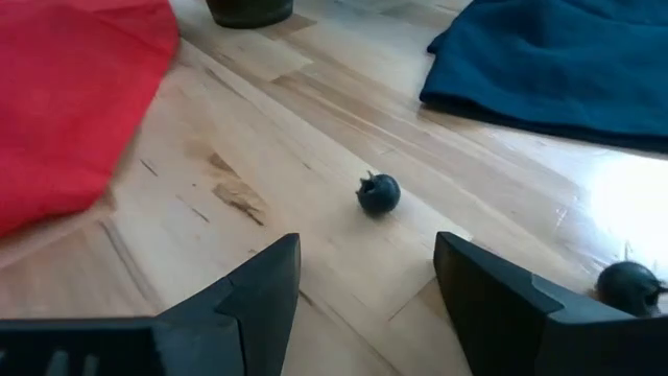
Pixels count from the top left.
Input: What's the range from the camera to the tiny dark round berry near column 378, row 195? Give it in millimeters. Answer in JSON.
Output: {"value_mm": 118}
Input: Tell me if the spot at column 580, row 303 is beyond 120 millimetres from the camera. Answer in JSON.
Output: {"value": false}
Input: Say which is nearer to the lens: the spot at column 93, row 206 or the spot at column 44, row 296. Answer in JSON.
Output: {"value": "spot at column 44, row 296"}
Input: Which of the spot at column 154, row 283 and the spot at column 280, row 201 is the camera farther from? Answer in JSON.
Output: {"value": "spot at column 280, row 201"}
Input: Please estimate how far the tiny dark round berry near column 378, row 195 lies from the spot at column 280, row 201. Give it in millimeters. Answer in JSON.
Output: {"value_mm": 40}
Input: Can you estimate how far the spot at column 580, row 303 is from the spot at column 93, row 206? Give it in millimeters. Answer in JSON.
Output: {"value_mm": 162}
